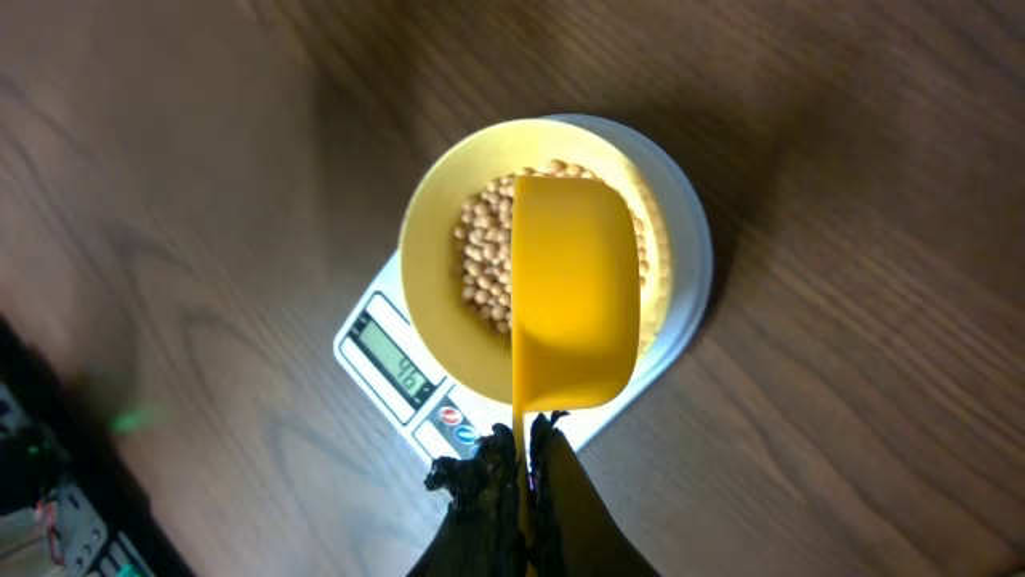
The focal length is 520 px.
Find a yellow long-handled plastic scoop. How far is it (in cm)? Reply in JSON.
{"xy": [599, 298], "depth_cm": 9.4}
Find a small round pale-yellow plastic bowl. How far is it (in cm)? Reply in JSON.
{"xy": [514, 145], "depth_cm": 22.6}
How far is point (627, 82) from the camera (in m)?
0.275
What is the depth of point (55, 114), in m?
0.442
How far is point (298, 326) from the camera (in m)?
0.362
